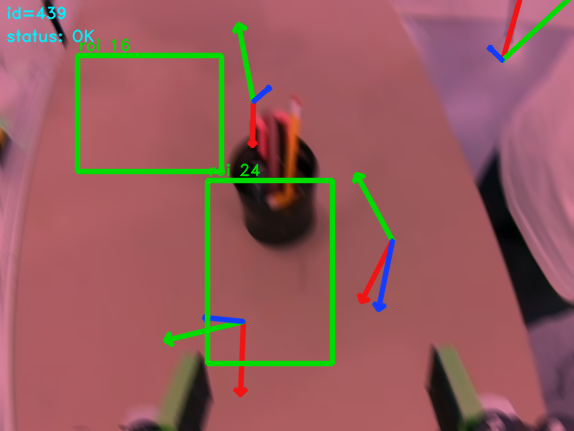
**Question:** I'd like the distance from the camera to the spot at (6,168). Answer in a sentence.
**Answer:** From the viewpoint of this photo, the spot at (6,168) is 28.0 in away.

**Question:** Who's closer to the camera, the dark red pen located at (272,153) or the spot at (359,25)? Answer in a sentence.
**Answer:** Measured from the camera, the closer of the dark red pen located at (272,153) and the spot at (359,25) is the dark red pen located at (272,153).

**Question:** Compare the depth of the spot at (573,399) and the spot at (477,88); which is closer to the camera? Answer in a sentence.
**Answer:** In this photo, of the spot at (573,399) and the spot at (477,88), the one closer to the camera is the spot at (573,399).

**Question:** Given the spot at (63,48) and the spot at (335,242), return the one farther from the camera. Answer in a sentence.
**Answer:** Checking the spot at (63,48) against the spot at (335,242), the farther from the camera turns out to be the spot at (63,48).

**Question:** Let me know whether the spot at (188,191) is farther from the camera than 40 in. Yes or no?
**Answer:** No.

